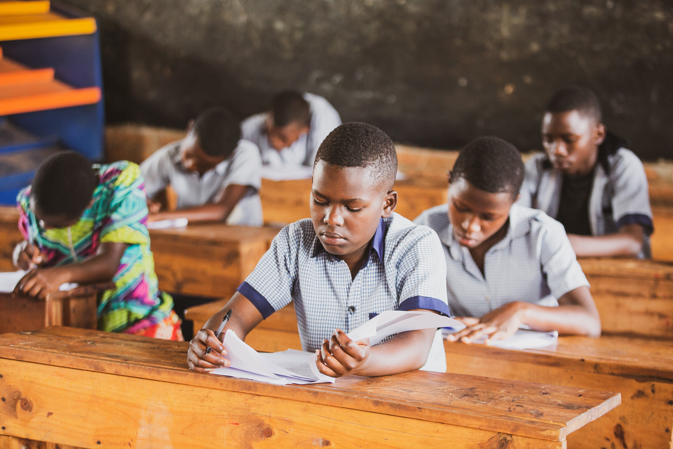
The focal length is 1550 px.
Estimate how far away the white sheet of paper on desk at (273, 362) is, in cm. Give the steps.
Opposite edges: (209, 372), (334, 381)
True size ≈ 19.1 cm
Size in the image = √((334 − 209)² + (381 − 372)²) = 125 px
Depth = focal length × true size ÷ size in the image = 1550 × 19.1 ÷ 125 = 236.8 cm
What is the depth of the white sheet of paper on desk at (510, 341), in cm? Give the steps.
Opposite edges: (474, 340), (557, 340)
True size ≈ 14.9 cm
Size in the image = 557 − 474 = 83 px
Depth = focal length × true size ÷ size in the image = 1550 × 14.9 ÷ 83 = 278.3 cm
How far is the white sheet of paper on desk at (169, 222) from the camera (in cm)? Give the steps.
Opposite edges: (146, 226), (188, 221)
True size ≈ 10.6 cm
Size in the image = √((188 − 146)² + (226 − 221)²) = 42 px
Depth = focal length × true size ÷ size in the image = 1550 × 10.6 ÷ 42 = 391.2 cm
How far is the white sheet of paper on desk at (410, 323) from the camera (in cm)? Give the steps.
Opposite edges: (348, 337), (456, 320)
True size ≈ 16.7 cm
Size in the image = √((456 − 348)² + (337 − 320)²) = 109 px
Depth = focal length × true size ÷ size in the image = 1550 × 16.7 ÷ 109 = 237.5 cm
